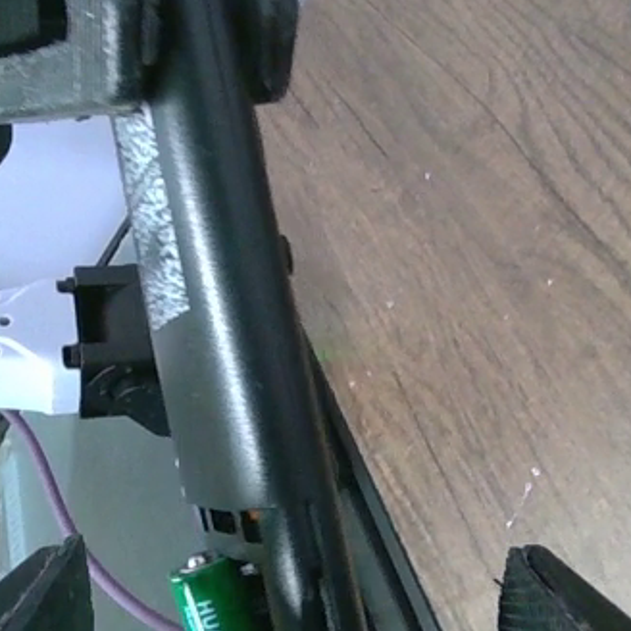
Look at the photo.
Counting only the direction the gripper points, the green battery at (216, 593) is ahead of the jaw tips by 0.009 metres.
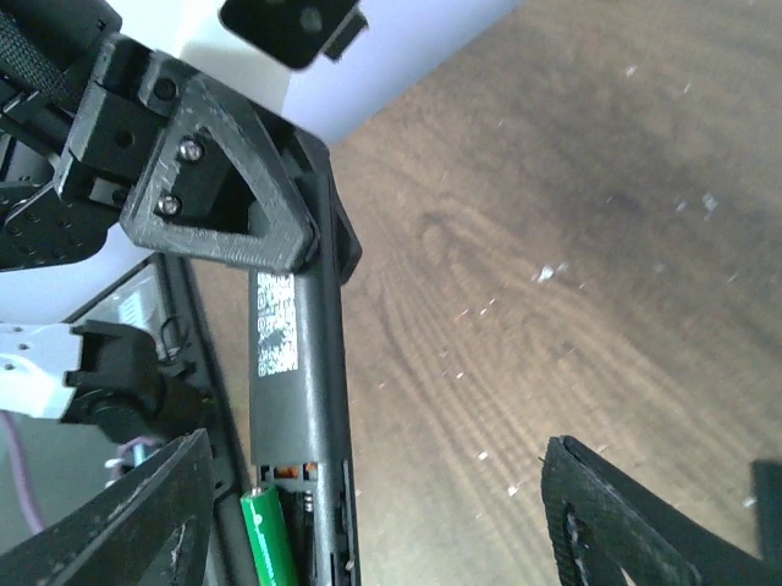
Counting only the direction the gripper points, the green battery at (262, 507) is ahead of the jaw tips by 0.021 metres.
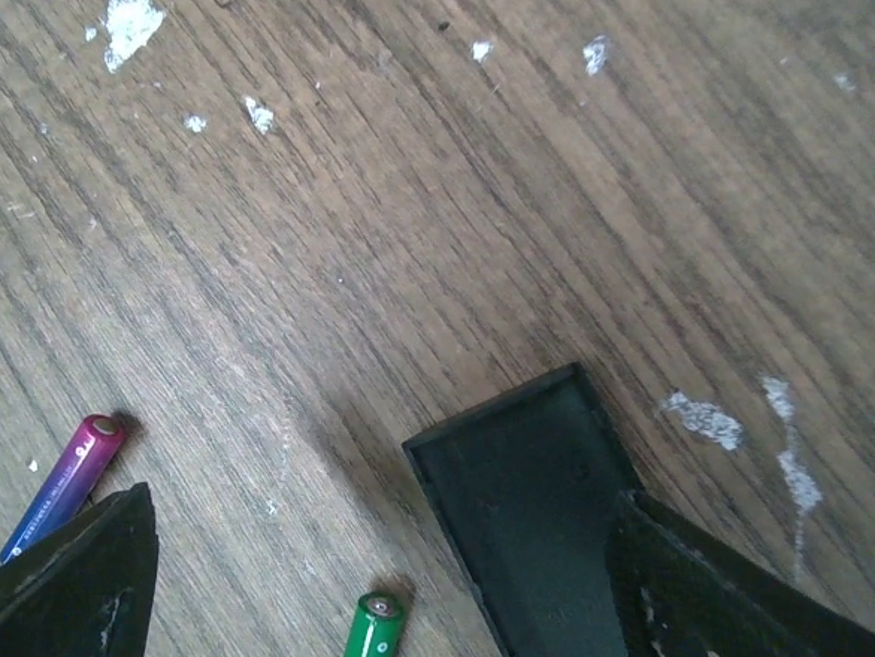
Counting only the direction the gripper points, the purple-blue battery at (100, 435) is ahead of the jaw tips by 0.039 metres.
